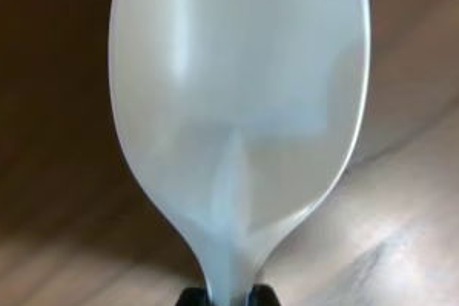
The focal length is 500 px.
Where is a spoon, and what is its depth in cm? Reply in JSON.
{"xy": [240, 22], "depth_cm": 8.0}
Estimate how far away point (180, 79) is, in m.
0.08
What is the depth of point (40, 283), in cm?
10.5
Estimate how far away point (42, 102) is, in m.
0.09
